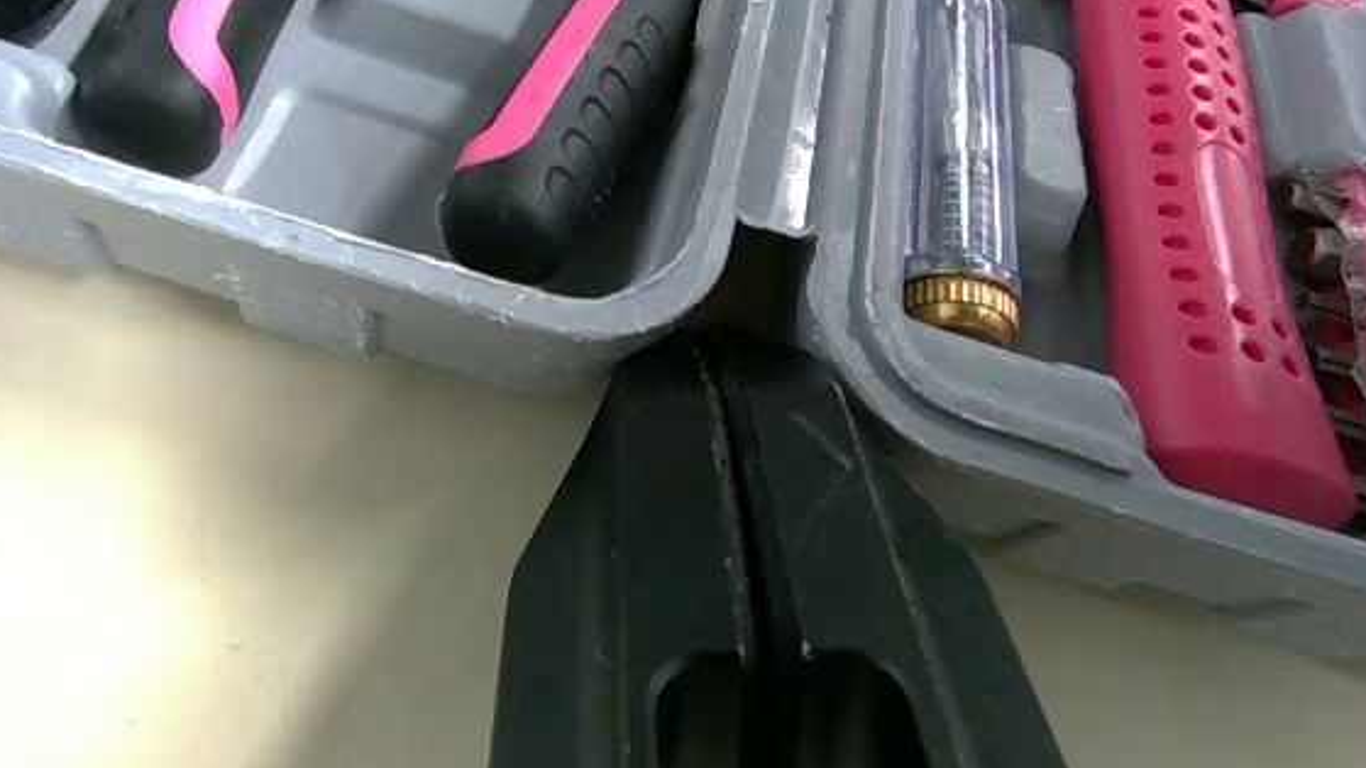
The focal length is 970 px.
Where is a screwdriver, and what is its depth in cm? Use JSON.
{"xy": [1210, 368], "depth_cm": 9.0}
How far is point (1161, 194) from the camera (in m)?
0.105
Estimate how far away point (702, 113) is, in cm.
8.9
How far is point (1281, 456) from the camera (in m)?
0.083
